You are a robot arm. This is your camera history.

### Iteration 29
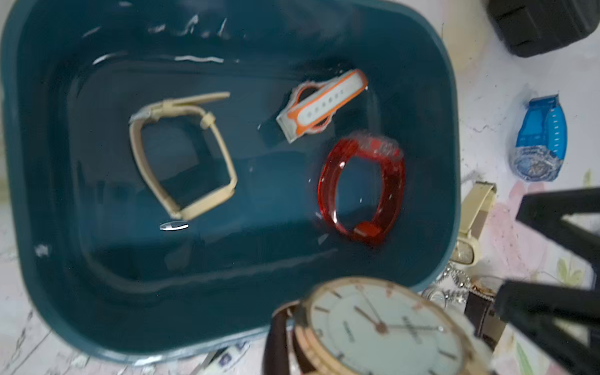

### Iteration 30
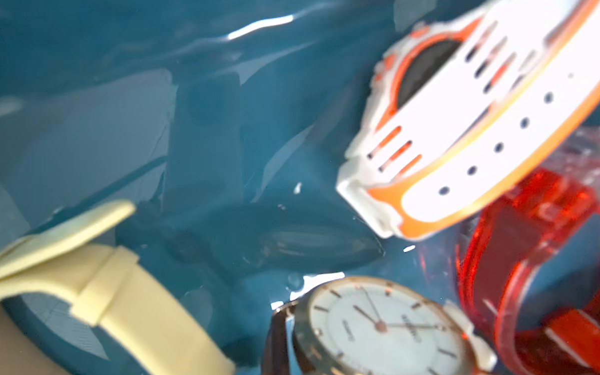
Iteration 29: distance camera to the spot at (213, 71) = 22 centimeters

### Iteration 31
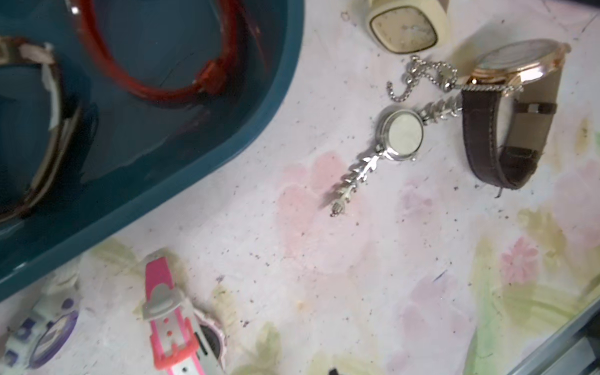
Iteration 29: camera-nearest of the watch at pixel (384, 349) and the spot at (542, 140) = the watch at pixel (384, 349)
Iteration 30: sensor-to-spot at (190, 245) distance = 9 centimeters
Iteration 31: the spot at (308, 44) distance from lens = 18 centimeters
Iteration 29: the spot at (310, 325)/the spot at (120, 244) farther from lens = the spot at (120, 244)
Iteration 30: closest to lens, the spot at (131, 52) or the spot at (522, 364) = the spot at (131, 52)
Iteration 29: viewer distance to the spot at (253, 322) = 16 centimeters
